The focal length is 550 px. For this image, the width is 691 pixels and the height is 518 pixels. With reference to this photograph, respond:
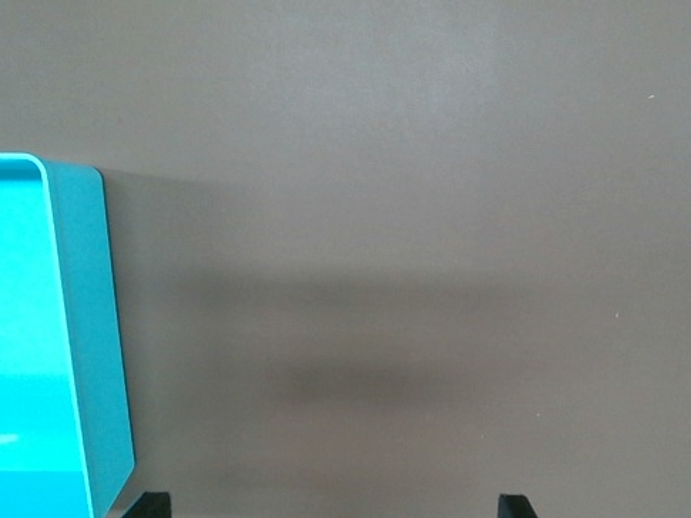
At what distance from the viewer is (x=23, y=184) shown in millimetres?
507

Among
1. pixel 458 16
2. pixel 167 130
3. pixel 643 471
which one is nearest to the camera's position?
pixel 458 16

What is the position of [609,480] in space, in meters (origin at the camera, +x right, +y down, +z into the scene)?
(0.268, 0.225, 0.532)

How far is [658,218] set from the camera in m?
0.483

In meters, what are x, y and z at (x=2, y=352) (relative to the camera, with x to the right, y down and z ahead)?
(-0.330, 0.090, 0.538)

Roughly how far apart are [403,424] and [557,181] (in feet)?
0.886

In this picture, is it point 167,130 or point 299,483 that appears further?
point 299,483

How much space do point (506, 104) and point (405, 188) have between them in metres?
0.111

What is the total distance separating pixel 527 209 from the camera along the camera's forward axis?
0.488 meters

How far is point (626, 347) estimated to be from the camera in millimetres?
506

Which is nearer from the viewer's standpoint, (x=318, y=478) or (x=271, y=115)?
(x=271, y=115)

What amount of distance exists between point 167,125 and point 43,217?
14.3 centimetres

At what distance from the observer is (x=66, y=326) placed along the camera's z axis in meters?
0.425

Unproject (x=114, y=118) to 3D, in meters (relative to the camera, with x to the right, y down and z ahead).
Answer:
(-0.198, -0.120, 0.493)

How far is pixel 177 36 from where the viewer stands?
47.8cm

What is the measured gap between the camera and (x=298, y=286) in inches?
20.17

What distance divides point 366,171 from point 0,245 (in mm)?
341

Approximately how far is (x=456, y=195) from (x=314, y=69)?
162 millimetres

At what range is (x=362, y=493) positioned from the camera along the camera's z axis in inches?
21.61

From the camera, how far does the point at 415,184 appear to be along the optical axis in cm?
49.0

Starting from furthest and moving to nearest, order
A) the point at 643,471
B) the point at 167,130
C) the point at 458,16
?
the point at 643,471 → the point at 167,130 → the point at 458,16

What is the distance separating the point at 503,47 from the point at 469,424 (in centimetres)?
34.5

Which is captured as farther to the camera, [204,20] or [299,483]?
[299,483]
